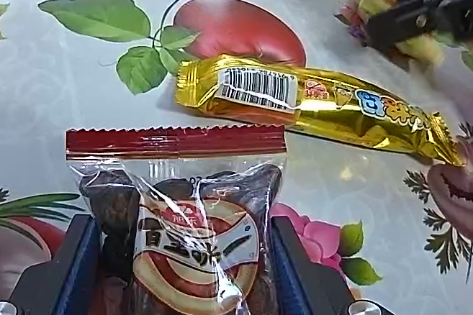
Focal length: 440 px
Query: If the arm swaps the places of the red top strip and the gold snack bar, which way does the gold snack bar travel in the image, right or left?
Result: left
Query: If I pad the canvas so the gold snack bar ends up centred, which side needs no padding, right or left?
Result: left
